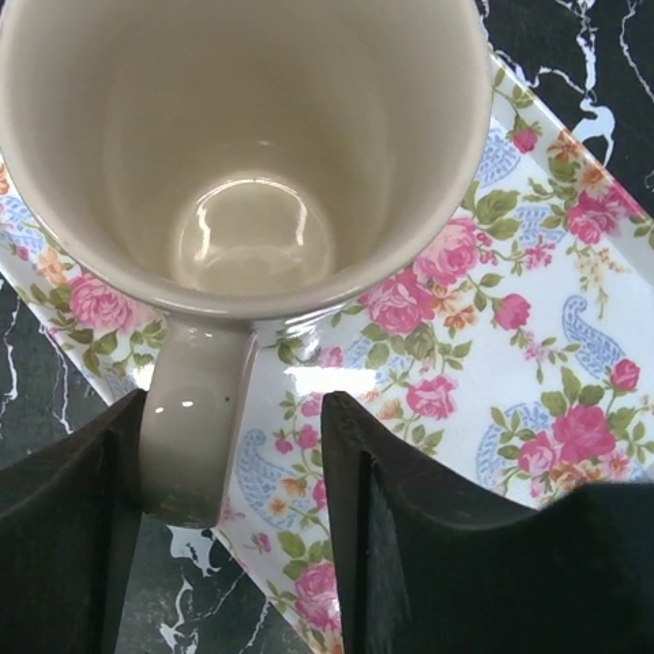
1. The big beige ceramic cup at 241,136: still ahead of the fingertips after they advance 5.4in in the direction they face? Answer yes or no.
No
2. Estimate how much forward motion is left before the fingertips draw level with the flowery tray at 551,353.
~0.066m
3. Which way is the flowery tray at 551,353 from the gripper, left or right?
Right
